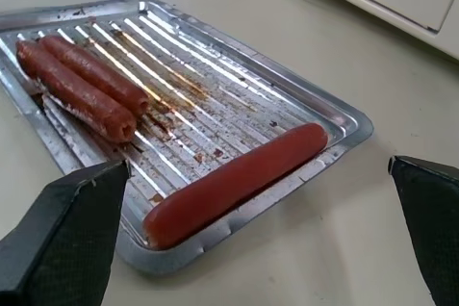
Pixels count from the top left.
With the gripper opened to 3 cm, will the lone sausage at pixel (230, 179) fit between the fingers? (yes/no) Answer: yes
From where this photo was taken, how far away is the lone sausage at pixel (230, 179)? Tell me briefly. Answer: The depth of the lone sausage at pixel (230, 179) is 14.5 cm.
